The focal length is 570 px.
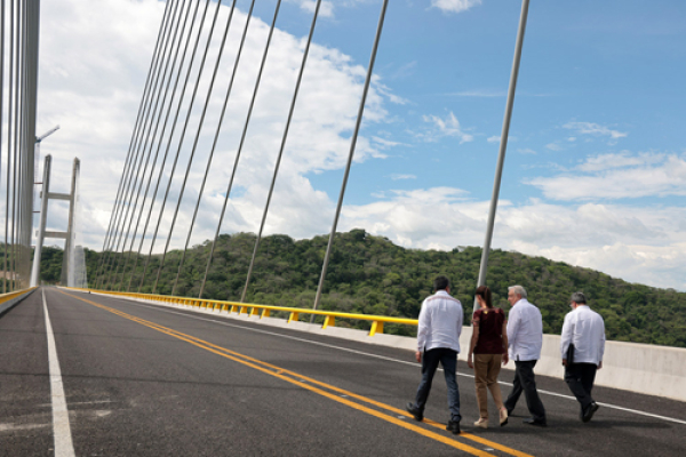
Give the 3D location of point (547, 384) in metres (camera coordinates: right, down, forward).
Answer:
(3.41, 2.61, 9.47)

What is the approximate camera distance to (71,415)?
18.4 ft

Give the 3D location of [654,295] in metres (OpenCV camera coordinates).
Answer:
(25.27, 5.42, 46.00)

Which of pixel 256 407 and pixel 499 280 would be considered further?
pixel 499 280

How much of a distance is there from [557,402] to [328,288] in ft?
159

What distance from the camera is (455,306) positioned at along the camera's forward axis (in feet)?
20.0

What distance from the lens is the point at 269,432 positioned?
5137 mm

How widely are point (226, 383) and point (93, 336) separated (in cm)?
765

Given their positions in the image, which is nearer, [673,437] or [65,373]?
[673,437]

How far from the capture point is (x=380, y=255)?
59.5m

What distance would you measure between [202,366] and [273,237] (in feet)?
213

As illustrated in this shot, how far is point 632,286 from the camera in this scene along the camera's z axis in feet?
158

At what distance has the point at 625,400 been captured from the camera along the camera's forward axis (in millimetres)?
8195

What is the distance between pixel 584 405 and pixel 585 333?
84cm

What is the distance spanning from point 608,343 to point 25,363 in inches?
380

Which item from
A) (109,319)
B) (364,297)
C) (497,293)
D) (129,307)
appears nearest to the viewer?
(109,319)

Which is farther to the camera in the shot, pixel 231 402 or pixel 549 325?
pixel 549 325

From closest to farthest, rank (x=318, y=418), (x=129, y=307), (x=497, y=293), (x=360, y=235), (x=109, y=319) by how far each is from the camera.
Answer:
(x=318, y=418)
(x=109, y=319)
(x=129, y=307)
(x=497, y=293)
(x=360, y=235)

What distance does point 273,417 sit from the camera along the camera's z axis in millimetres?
5738

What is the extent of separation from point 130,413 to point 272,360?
4.88 m

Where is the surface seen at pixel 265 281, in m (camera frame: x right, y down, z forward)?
(-8.21, 5.66, 60.38)

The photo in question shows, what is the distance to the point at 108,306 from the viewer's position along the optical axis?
33.4 m

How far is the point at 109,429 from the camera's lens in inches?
202
